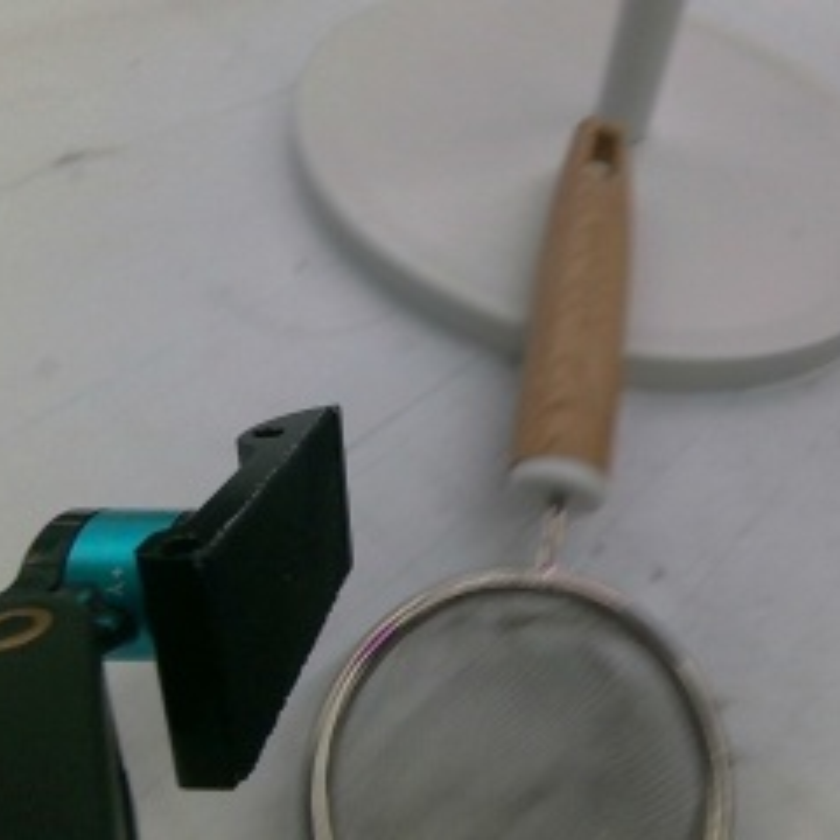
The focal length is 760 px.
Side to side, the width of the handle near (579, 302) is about 2.1 cm.
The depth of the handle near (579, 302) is 17.3 cm.
